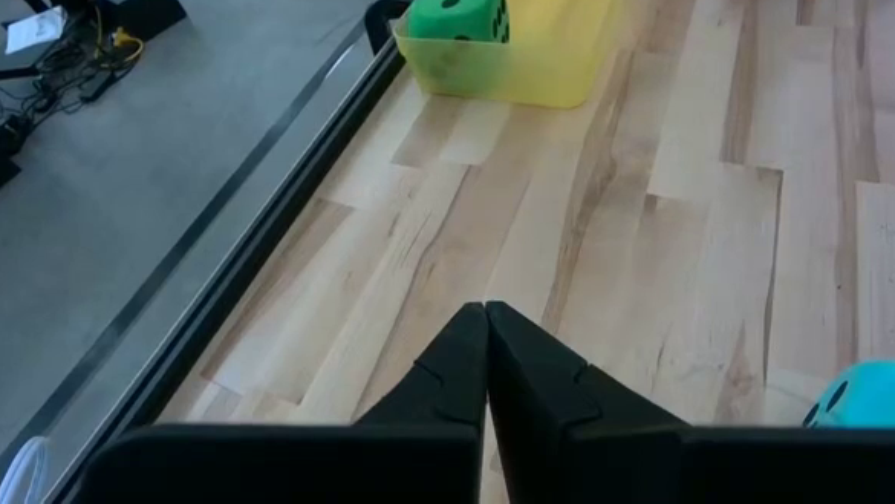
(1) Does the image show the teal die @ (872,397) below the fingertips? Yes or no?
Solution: Yes.
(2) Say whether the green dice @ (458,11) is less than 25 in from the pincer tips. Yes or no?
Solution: Yes.
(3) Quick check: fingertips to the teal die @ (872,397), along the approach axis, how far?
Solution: Approx. 6.7 cm.
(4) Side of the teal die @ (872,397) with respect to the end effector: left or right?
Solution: Right.
